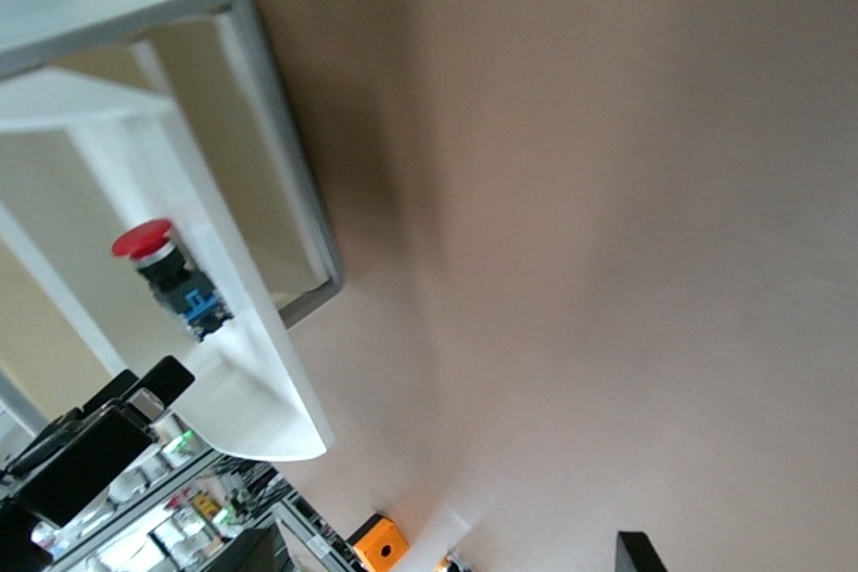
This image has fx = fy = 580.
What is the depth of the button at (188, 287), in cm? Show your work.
True span ≈ 7.9 cm
Endpoints: (133, 229), (223, 324)
Span in pixels = √((223 - 133)² + (324 - 229)²) = 131 px
Depth = focal length · true span / span in pixels = 580 · 7.9 / 131 = 35.0 cm
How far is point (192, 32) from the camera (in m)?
0.429
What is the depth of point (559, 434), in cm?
49.1
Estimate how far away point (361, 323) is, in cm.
63.7
